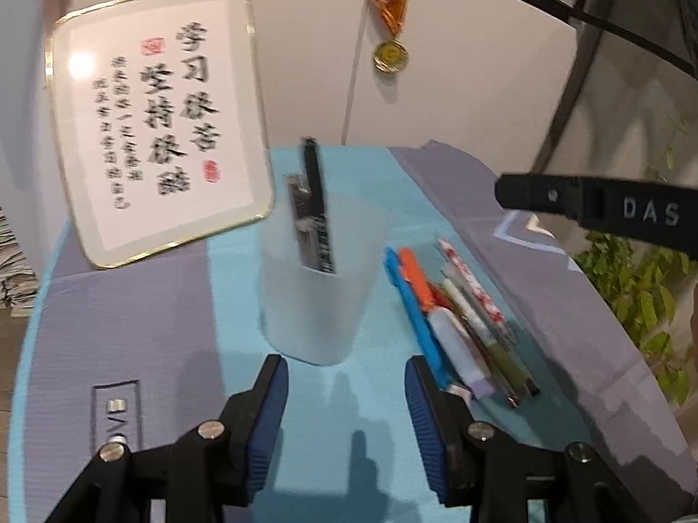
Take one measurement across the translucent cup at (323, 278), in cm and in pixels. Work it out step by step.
Real span ≈ 5.9 cm
Edges: (261, 266), (369, 288)
Apparent span = sqrt((369 - 261)^2 + (288 - 266)^2) = 110 px
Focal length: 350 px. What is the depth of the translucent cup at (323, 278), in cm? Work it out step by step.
Distance from the camera = focal length * real span / apparent span = 350 * 5.9 / 110 = 18.8 cm
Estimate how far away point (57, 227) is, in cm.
51.8
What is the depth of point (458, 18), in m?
0.50
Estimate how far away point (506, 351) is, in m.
0.26
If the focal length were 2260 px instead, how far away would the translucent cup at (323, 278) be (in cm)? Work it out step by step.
Distance from the camera = focal length * real span / apparent span = 2260 * 5.9 / 110 = 121.2 cm
